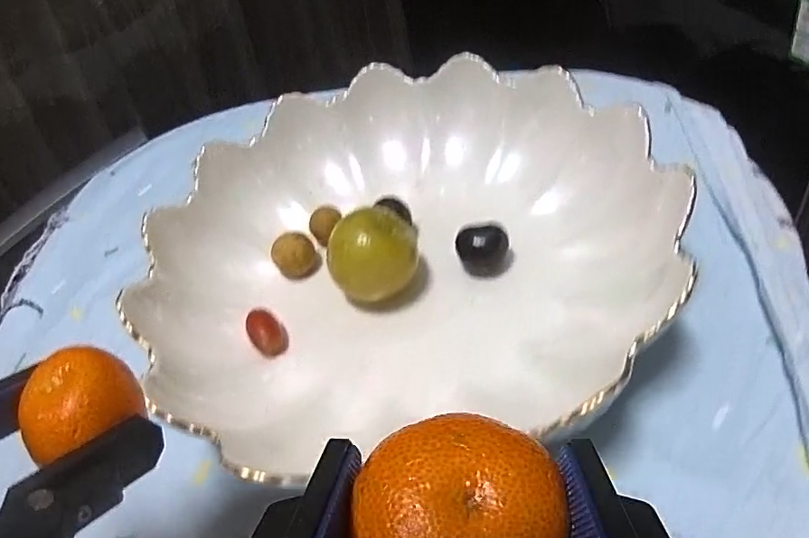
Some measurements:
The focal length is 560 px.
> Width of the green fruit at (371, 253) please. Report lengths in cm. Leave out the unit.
4.6
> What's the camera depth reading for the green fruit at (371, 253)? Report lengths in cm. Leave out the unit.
27.0
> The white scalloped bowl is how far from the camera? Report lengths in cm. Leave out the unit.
26.6
